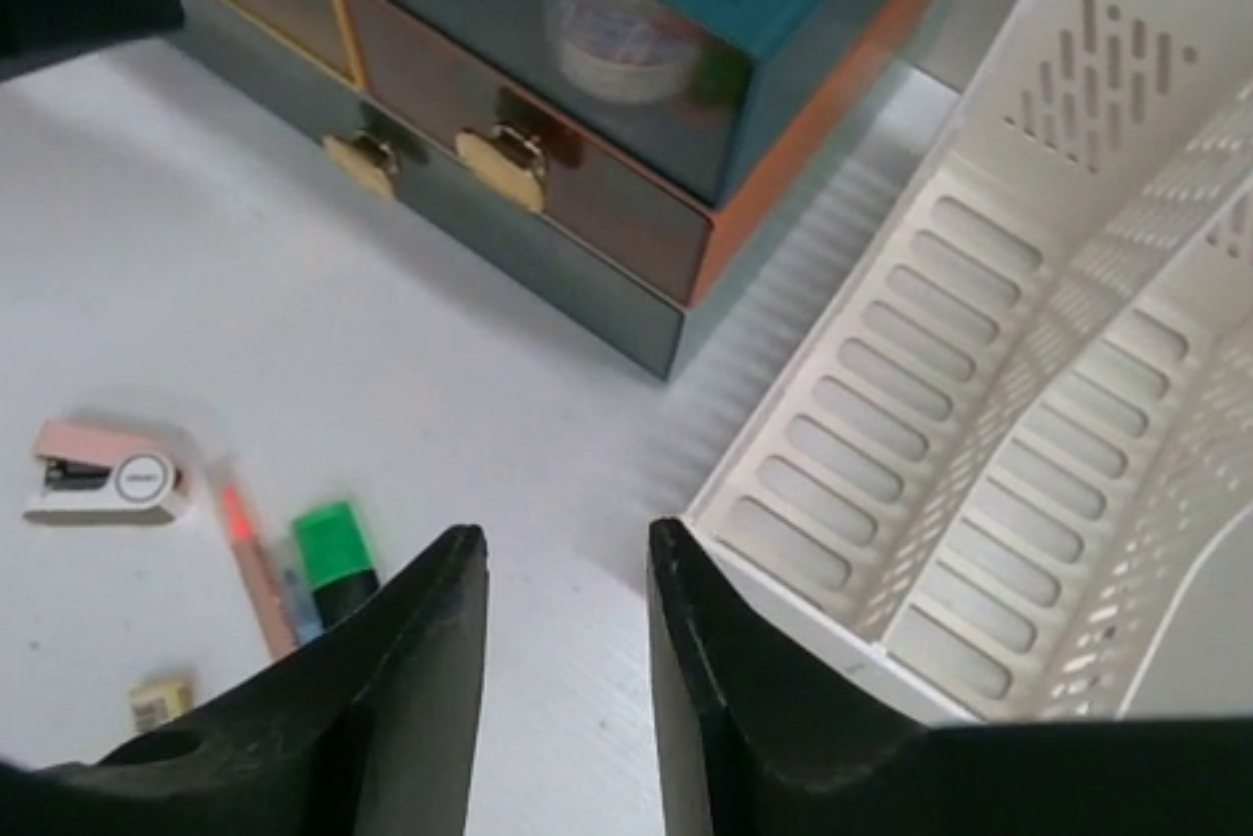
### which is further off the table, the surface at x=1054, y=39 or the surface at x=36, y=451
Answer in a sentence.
It's the surface at x=1054, y=39.

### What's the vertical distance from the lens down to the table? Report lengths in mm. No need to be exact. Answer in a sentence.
The camera is at 451 mm.

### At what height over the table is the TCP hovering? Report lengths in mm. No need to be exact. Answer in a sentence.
The tips are 304 mm up.

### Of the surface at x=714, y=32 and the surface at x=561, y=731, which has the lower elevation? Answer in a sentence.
The surface at x=561, y=731 is lower.

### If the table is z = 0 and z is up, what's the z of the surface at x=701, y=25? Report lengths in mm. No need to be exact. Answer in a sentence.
Its height is 232 mm.

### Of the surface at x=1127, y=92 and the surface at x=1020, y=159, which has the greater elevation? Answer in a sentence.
It's the surface at x=1127, y=92.

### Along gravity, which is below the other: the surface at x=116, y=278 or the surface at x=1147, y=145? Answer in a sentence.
It's the surface at x=116, y=278.

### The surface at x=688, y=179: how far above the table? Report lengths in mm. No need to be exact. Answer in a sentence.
Its height is 165 mm.

